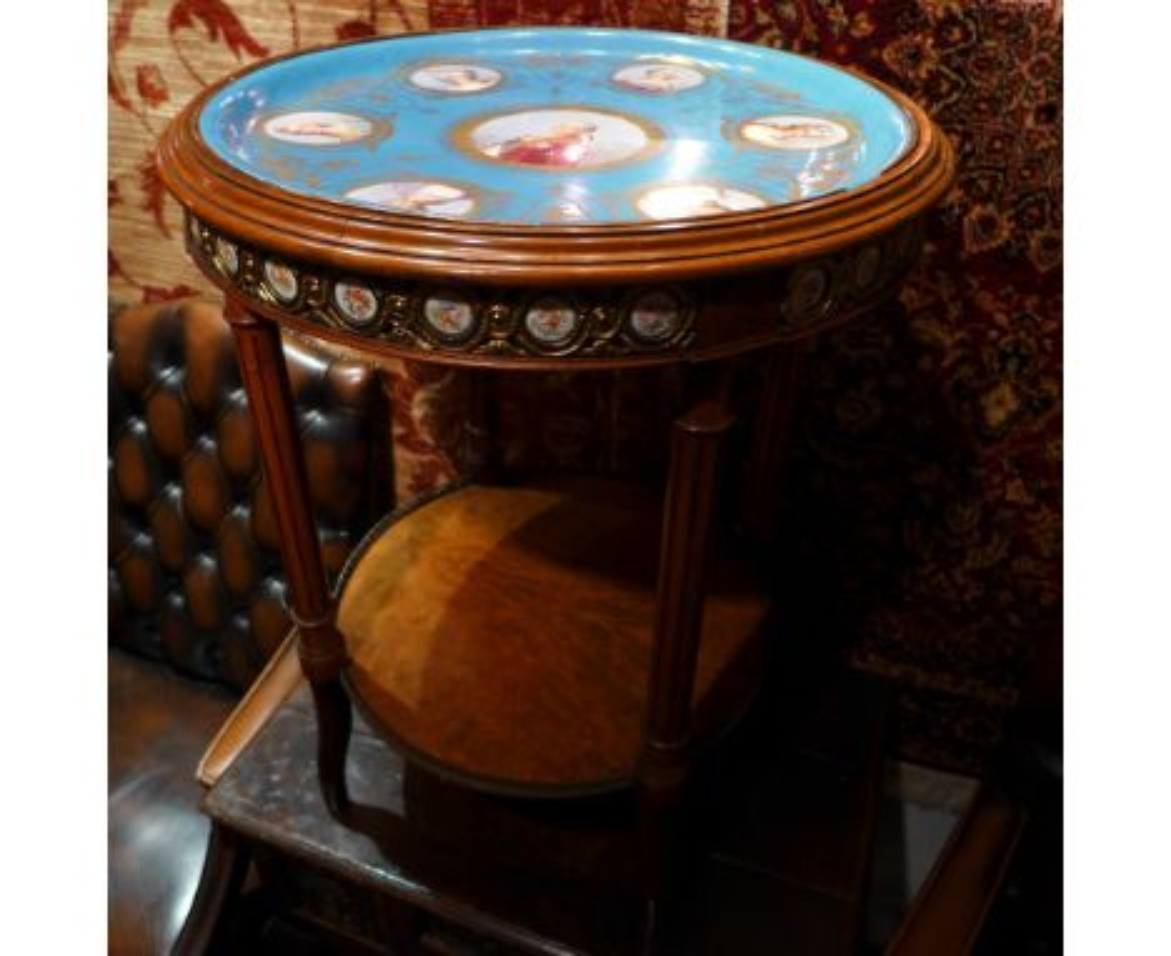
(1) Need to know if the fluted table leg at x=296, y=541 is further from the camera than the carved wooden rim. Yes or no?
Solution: Yes.
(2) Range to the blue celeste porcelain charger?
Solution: 1.15 m.
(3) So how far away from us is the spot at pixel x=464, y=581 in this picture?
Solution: 1.54 m.
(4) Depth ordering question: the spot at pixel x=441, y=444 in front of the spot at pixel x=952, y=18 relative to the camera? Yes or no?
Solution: No.
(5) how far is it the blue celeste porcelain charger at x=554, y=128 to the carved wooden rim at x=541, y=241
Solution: 0.25 m.
